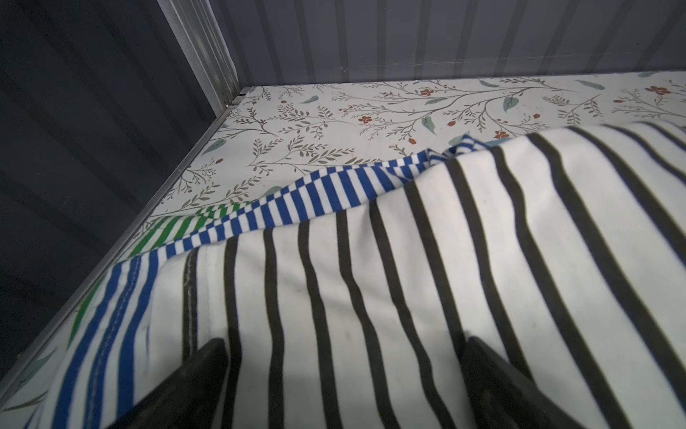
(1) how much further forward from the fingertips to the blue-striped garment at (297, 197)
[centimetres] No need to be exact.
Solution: approx. 6 centimetres
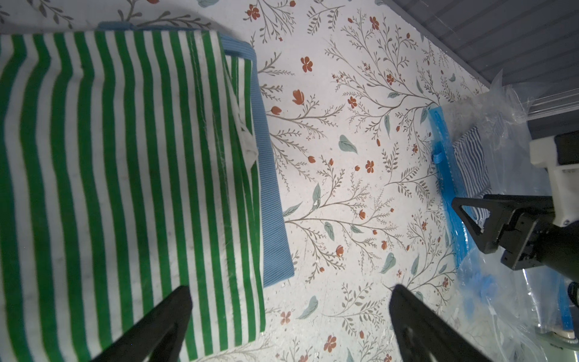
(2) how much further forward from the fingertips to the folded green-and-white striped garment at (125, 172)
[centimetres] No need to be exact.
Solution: approx. 4 centimetres
